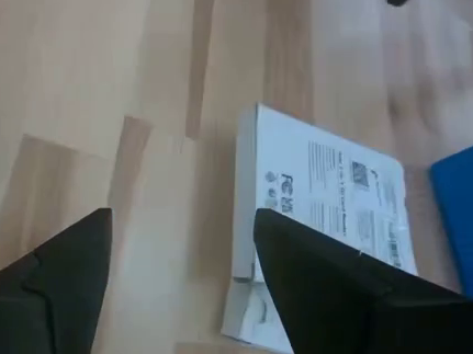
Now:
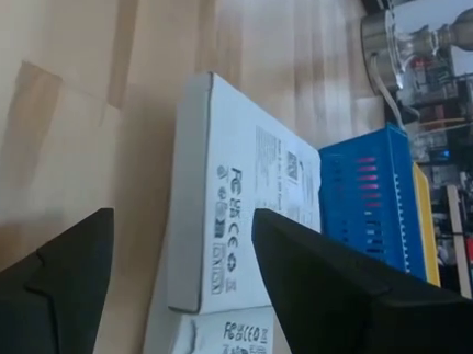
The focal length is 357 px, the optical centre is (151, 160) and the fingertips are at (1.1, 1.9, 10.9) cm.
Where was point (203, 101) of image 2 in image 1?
[251, 125]
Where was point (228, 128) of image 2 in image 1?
[274, 142]
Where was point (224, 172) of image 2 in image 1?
[273, 177]
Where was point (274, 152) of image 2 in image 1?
[333, 162]
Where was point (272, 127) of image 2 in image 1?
[332, 142]
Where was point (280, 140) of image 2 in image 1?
[341, 152]
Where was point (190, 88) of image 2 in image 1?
[243, 116]
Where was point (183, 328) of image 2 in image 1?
[253, 298]
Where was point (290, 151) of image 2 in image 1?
[356, 161]
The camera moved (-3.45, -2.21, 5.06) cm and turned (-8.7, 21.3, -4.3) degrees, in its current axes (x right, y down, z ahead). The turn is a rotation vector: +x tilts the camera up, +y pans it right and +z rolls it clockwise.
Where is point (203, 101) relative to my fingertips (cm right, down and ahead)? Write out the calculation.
In image 1: (251, 125)
Lens distortion: small
Without the rotation = (251, 125) rotated by (8.7, -21.3, 4.3) degrees = (121, 73)
Parallax in x = 121 - 203 = -82 px
Pixels from centre = 121 - 151 = -30 px
Depth = (focal length · move right - pixels from centre · move ahead) / parallax = (357 · (-3.45) - (-30) · 5.06) / (-82) = (-1231.65 - (-151.8)) / (-82) = -1079.85 / (-82) = 13.2 cm
Right of the camera = (x - centre x) · depth / focal length = (203 - 151) · 13.2 / 357 = 1.9 cm
Down from the camera = (y - centre y) · depth / focal length = (101 - 160) · 13.2 / 357 = -2.2 cm
Offset = (right, down, depth) - fingertips = (1.9, -2.2, 13.2) - (1.1, 1.9, 10.9) = (0.8, -4.1, 2.3) cm
Between the fingers? no
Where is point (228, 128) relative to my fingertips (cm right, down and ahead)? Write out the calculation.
In image 1: (274, 142)
Lens distortion: small
Without the rotation = (274, 142) rotated by (8.7, -21.3, 4.3) degrees = (140, 93)
Parallax in x = 140 - 228 = -88 px
Pixels from centre = 140 - 151 = -11 px
Depth = (focal length · move right - pixels from centre · move ahead) / parallax = (357 · (-3.45) - (-11) · 5.06) / (-88) = (-1231.65 - (-55.66)) / (-88) = -1175.99 / (-88) = 13.4 cm
Right of the camera = (x - centre x) · depth / focal length = (228 - 151) · 13.4 / 357 = 2.9 cm
Down from the camera = (y - centre y) · depth / focal length = (128 - 160) · 13.4 / 357 = -1.2 cm
Offset = (right, down, depth) - fingertips = (2.9, -1.2, 13.4) - (1.1, 1.9, 10.9) = (1.8, -3.1, 2.5) cm
Between the fingers? no
